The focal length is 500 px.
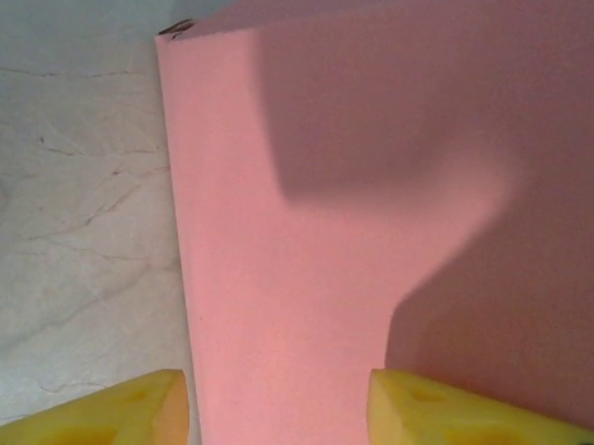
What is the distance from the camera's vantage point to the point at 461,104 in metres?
0.072

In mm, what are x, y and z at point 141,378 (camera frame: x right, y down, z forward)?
(-27, 27, 85)

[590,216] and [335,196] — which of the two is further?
[335,196]

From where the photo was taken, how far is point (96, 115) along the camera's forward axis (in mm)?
155

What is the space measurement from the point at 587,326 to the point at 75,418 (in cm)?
7.0

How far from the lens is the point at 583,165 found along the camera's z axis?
0.062 metres

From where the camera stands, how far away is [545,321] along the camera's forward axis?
69 mm

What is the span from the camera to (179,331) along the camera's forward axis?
190 mm

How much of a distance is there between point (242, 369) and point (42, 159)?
88mm

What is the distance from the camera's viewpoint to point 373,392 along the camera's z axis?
0.090 meters

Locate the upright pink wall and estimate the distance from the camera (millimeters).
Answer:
[294,282], 116 millimeters

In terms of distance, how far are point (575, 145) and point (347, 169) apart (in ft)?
0.126

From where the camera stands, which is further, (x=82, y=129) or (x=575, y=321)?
(x=82, y=129)

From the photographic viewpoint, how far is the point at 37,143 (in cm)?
14.6

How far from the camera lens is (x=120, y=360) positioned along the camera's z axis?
0.178 meters

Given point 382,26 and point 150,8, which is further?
point 150,8

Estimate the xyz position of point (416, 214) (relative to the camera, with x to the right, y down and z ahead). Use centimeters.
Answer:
(1.9, -0.1, 8.2)

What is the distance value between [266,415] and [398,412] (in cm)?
7.5
